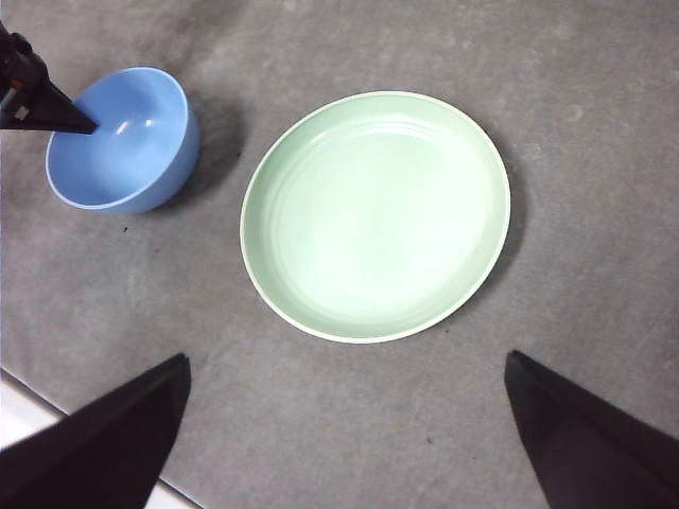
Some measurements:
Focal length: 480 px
Of the plate at pixel column 378, row 212 and the bowl at pixel column 123, row 138, the more remote from the camera is the bowl.
From the viewpoint of this photo, point column 292, row 387 is 34cm away.
In camera coordinates, point column 335, row 434 has a depth of 32cm.
The z-distance from the camera to point column 549, row 123 is 37cm.
From where the picture was taken, point column 275, row 63 is about 46cm away.
